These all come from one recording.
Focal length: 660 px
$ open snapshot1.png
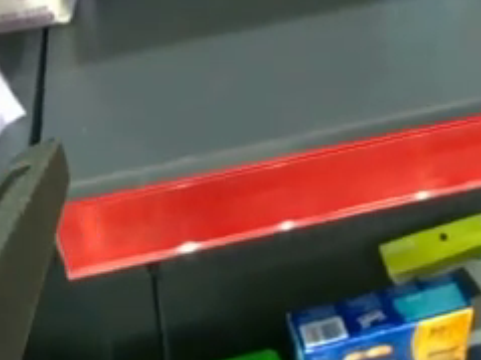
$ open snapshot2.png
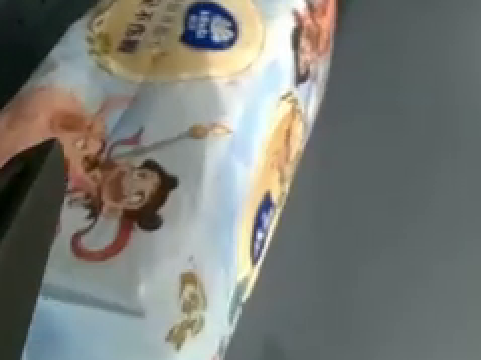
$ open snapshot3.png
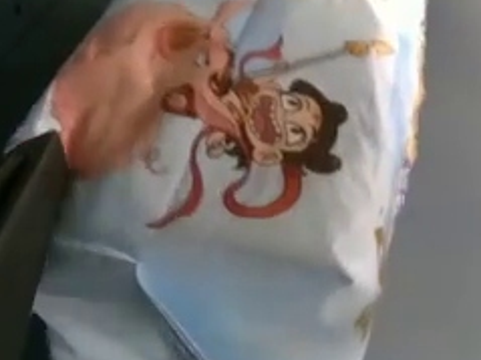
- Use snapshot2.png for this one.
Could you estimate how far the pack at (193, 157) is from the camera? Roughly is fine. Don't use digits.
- Seven inches.
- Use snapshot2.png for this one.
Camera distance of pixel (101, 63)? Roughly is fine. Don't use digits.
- Eight inches.
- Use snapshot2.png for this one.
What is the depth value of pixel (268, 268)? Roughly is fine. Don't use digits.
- Eleven inches.
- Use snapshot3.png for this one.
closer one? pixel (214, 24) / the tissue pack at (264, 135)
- The tissue pack at (264, 135).
